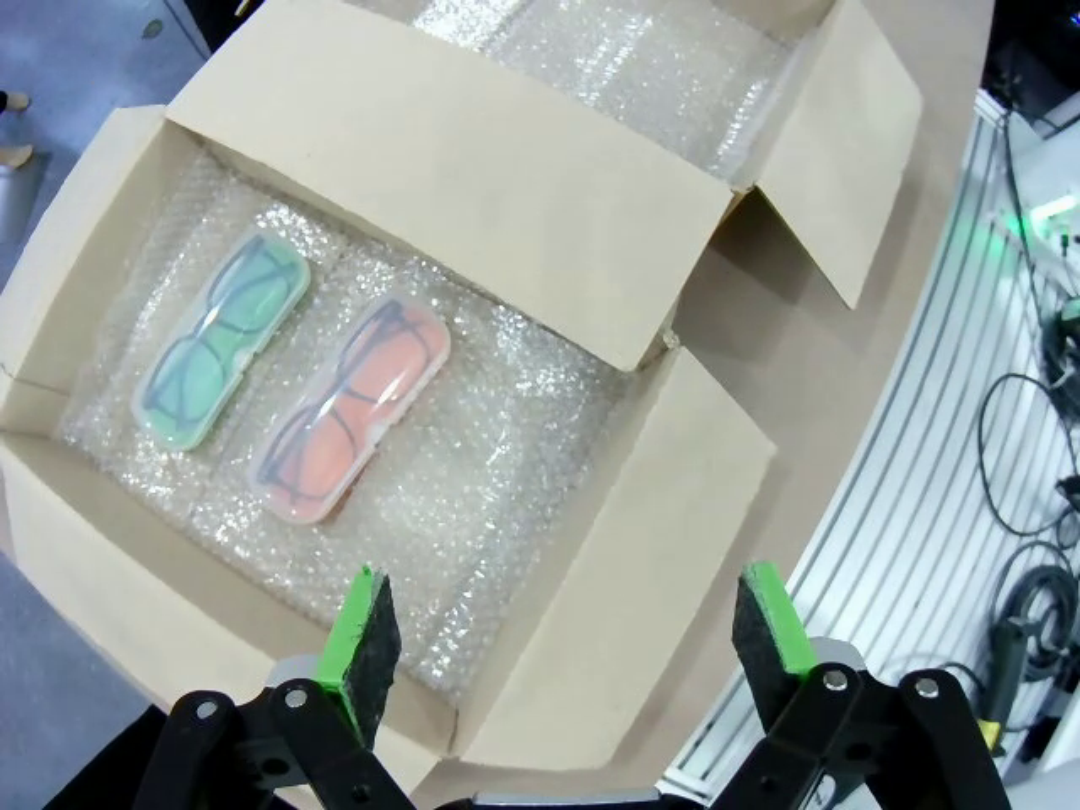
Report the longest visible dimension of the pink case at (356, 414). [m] 0.173 metres
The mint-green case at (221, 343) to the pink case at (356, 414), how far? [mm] 116 millimetres
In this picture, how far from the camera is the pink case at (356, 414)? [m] 0.394 metres
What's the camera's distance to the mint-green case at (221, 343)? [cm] 39.3 centimetres
